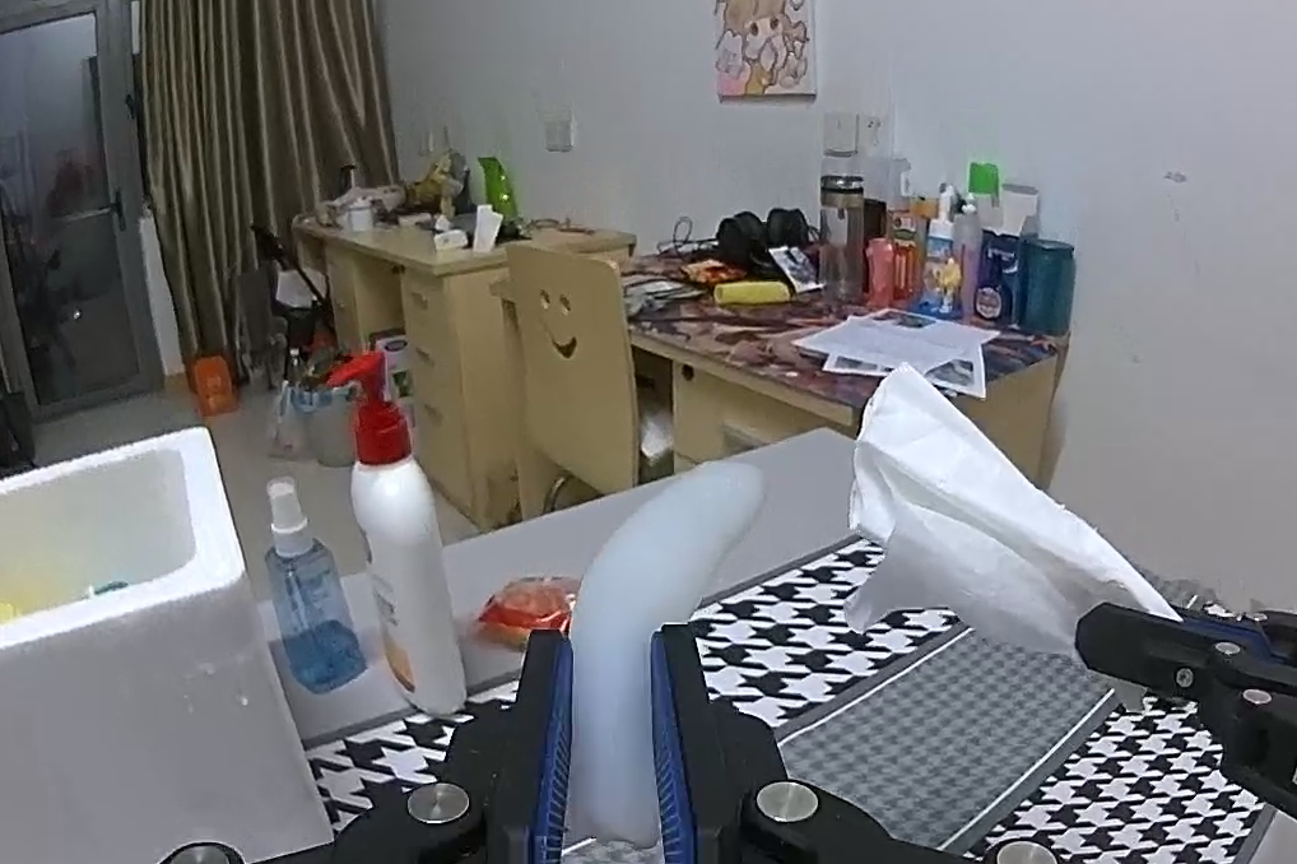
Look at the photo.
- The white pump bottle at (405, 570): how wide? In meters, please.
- 0.039 m or so.
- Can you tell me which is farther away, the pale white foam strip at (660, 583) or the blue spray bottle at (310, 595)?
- The blue spray bottle, by depth.
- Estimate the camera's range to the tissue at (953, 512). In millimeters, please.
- Maybe 184 mm.
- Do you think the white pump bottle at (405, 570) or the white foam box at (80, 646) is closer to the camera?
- Pretty sure it's the white foam box.
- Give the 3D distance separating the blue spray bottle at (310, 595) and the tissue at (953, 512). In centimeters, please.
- 34.9 cm or so.
